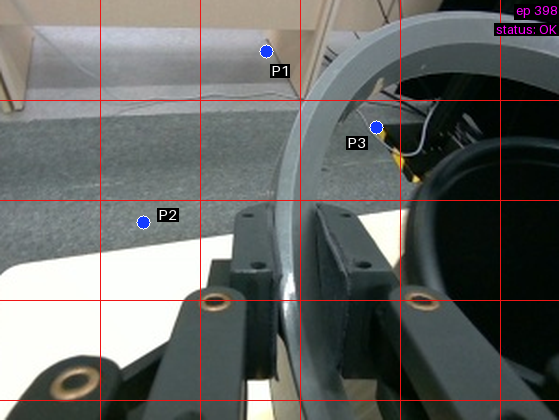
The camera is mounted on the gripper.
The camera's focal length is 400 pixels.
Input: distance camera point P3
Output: It's roughly 1.83 m from the lens.
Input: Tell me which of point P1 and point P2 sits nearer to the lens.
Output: Point P2, it seems.
